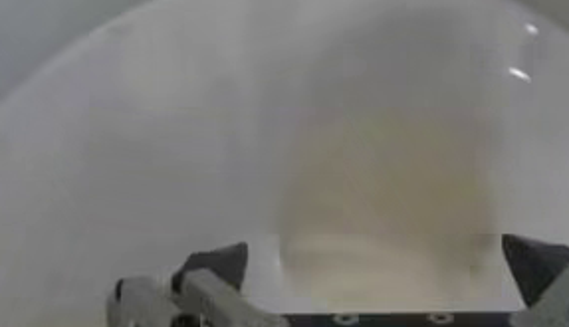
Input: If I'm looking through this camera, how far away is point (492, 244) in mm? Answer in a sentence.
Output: The image puts point (492, 244) at a depth of 264 mm.
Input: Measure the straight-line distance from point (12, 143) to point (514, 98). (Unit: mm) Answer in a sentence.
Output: The distance of point (12, 143) from point (514, 98) is about 179 mm.
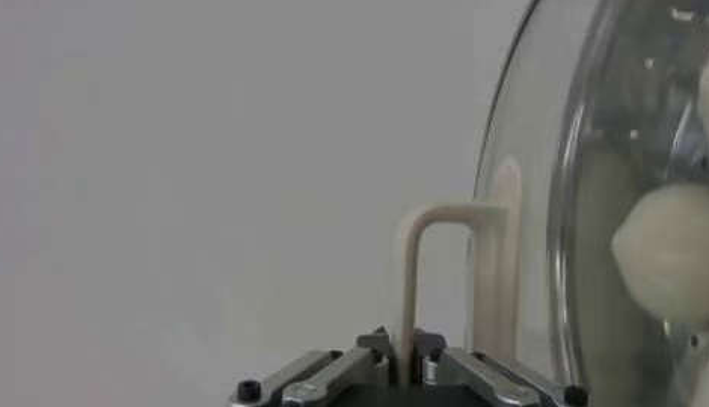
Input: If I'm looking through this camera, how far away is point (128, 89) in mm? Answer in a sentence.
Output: The image puts point (128, 89) at a depth of 540 mm.
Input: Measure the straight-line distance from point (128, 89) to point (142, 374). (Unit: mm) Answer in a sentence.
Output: The distance of point (128, 89) from point (142, 374) is about 305 mm.
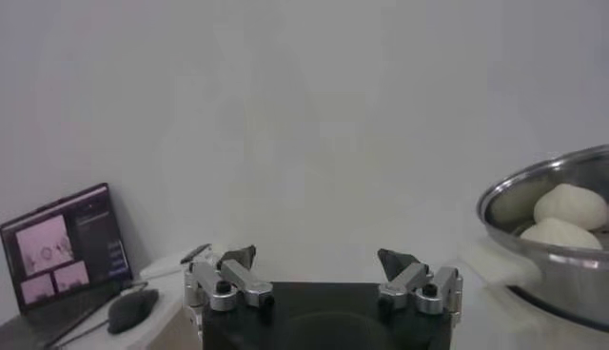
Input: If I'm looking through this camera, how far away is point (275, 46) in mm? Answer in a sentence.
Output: The image puts point (275, 46) at a depth of 689 mm.
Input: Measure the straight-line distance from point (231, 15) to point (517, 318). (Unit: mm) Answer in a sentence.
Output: The distance of point (231, 15) from point (517, 318) is about 738 mm.
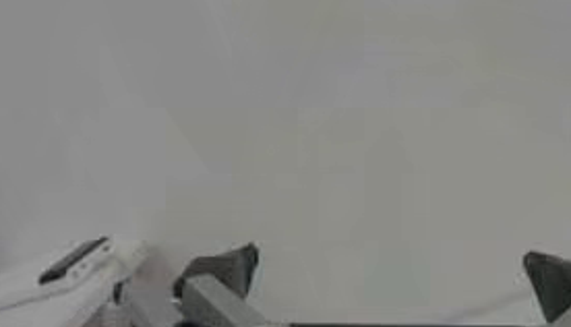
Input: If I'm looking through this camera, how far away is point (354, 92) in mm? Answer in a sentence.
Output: The image puts point (354, 92) at a depth of 712 mm.
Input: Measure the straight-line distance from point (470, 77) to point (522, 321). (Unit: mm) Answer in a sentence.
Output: The distance of point (470, 77) from point (522, 321) is about 253 mm.
